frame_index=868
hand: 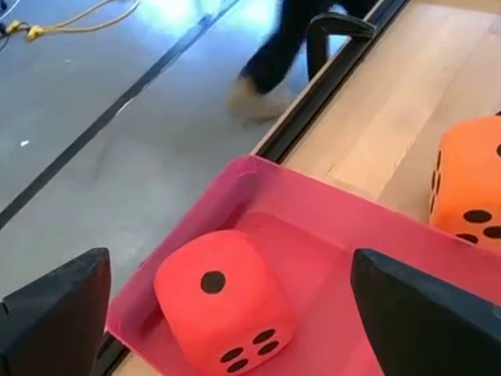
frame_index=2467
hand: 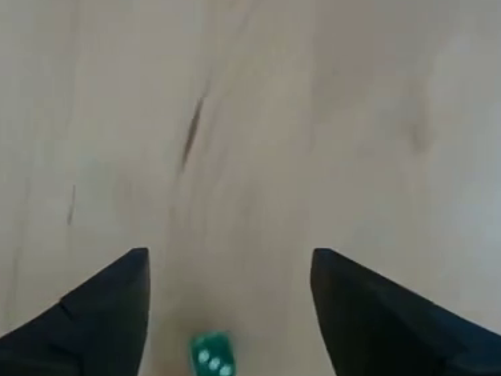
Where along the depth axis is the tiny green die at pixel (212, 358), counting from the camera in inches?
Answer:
6.2
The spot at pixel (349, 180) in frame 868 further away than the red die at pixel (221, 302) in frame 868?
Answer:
Yes.
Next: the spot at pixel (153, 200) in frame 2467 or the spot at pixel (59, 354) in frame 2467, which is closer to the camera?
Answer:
spot at pixel (59, 354) in frame 2467
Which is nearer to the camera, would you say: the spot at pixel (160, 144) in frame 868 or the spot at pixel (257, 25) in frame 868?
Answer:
spot at pixel (160, 144) in frame 868
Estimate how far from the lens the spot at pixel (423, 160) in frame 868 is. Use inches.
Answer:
18.1
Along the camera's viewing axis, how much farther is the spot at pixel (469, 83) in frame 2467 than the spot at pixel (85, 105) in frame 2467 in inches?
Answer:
2.6
